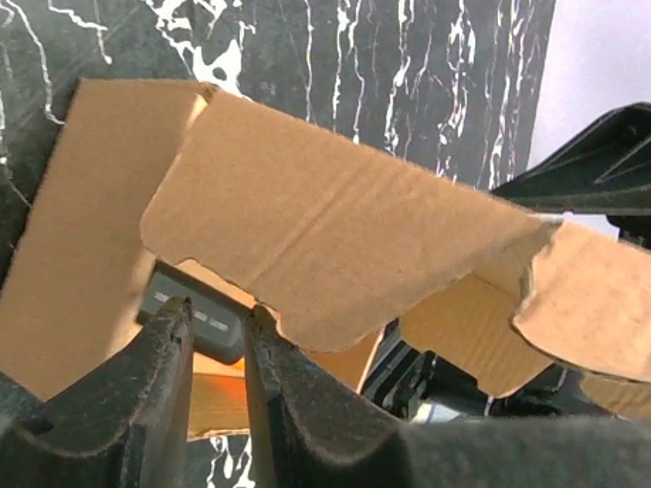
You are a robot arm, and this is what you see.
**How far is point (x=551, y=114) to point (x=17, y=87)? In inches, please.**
around 24.8 in

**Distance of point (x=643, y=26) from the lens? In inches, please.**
around 24.7 in

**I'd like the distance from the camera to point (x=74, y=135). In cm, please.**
around 17.4 cm

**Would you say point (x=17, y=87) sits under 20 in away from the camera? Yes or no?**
yes

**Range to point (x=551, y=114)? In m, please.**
around 0.695 m

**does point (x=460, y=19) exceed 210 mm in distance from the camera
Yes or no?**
yes

